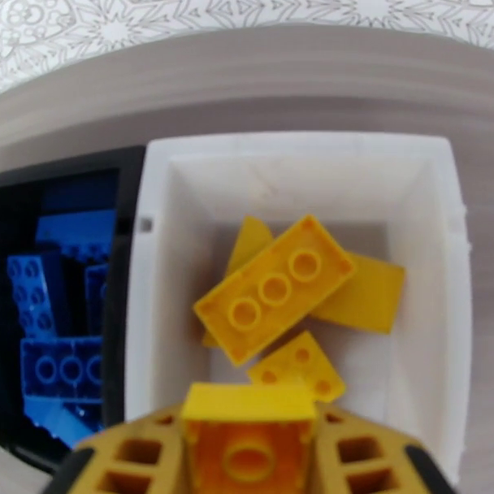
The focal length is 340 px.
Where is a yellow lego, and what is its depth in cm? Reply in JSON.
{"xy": [264, 297], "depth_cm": 13.8}
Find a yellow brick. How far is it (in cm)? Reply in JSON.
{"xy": [249, 435], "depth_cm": 7.3}
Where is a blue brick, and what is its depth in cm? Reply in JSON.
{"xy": [34, 273], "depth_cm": 15.9}
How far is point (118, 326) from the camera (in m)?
0.113
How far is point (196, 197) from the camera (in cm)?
15.4
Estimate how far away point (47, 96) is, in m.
0.258
